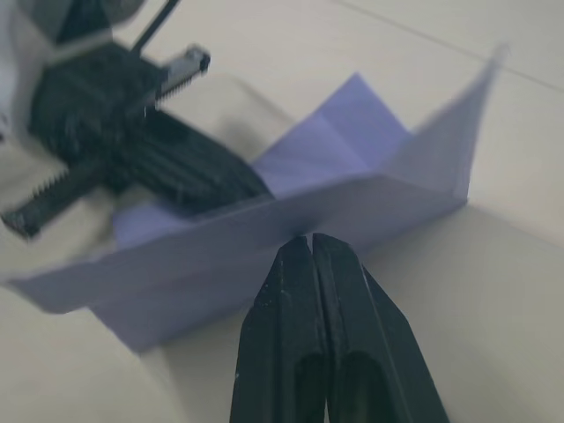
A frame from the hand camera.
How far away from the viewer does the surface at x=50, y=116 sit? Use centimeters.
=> about 13.0 cm
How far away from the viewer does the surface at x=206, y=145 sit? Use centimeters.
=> about 13.9 cm
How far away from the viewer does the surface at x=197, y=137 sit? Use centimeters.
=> about 14.1 cm
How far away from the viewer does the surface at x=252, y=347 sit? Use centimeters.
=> about 6.0 cm
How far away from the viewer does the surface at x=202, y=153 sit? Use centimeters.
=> about 13.7 cm
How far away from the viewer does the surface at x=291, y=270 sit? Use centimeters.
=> about 7.3 cm
